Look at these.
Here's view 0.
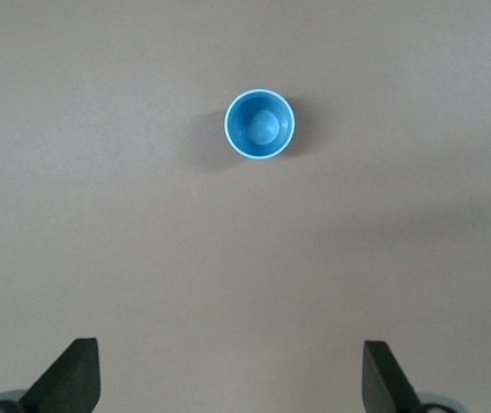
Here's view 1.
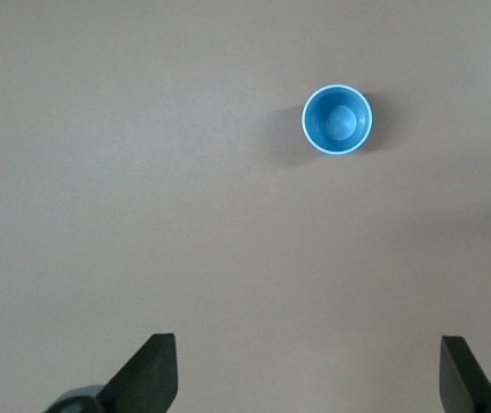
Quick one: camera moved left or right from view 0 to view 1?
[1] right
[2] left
[2]
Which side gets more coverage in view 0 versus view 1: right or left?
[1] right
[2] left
[1]
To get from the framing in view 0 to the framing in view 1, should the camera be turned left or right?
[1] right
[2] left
[2]
